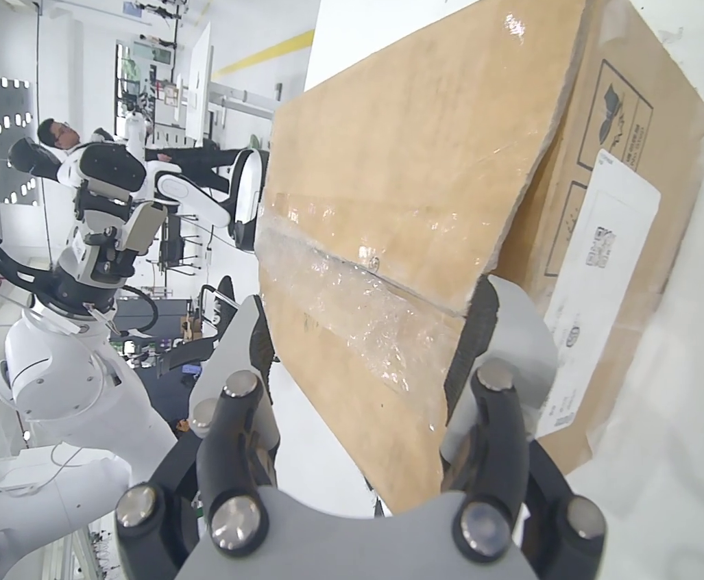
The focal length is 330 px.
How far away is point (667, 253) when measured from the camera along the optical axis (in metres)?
0.176

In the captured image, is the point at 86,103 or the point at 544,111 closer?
the point at 544,111

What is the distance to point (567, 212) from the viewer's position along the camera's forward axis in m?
0.114

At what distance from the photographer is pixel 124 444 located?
451mm

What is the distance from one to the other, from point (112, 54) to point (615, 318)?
770.7 centimetres

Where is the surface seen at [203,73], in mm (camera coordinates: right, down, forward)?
(-766, -1112, 1729)

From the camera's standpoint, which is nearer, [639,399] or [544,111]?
[544,111]

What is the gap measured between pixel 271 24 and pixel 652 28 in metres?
3.412

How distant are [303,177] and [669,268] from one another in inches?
10.16

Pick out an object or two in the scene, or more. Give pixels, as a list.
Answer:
- box (421, 122)

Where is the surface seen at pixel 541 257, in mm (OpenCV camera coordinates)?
(65, -11, 111)

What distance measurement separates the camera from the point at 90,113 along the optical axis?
5.579 m

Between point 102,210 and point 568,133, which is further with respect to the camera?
point 102,210

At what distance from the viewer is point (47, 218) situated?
5.274 m

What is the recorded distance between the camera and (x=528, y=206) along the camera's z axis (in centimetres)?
11.4

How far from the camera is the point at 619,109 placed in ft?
0.375

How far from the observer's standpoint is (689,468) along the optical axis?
17.0 cm

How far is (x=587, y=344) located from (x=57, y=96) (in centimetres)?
769.9
